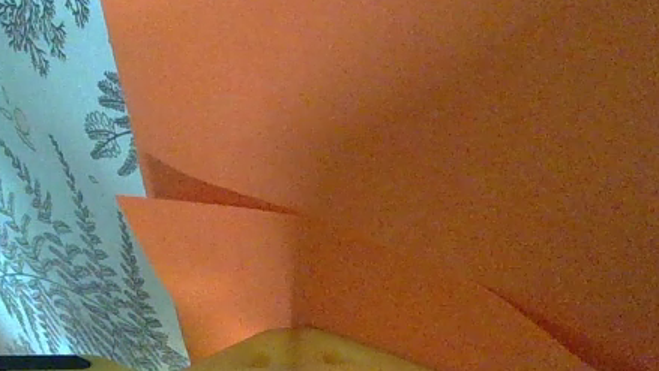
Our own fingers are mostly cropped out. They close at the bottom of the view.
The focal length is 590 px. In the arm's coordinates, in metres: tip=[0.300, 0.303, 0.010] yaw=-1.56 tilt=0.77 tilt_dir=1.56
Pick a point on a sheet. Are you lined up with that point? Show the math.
Sheet: at (242, 277)
Spot straight below the gripper: (303, 352)
Offset right in the image ~ -0.013 m
Offset up in the image ~ 0.009 m
Image right, in the arm's axes = (cos(yaw), sin(yaw)) = (cos(-1.56), sin(-1.56)) = (0.011, -1.000)
Image up, in the arm's axes = (-sin(yaw), cos(yaw)) = (1.000, 0.011)
Move = offset right * image right + offset up * image up = -0.013 * (0.011, -1.000) + 0.009 * (1.000, 0.011) = (0.009, 0.013) m
Target = tip + move = (0.300, 0.303) + (0.009, 0.013) = (0.309, 0.316) m
Distance to move = sqrt(0.009**2 + 0.013**2) = 0.016 m
Lined up (within 0.02 m)? 0.016 < 0.02, so yes
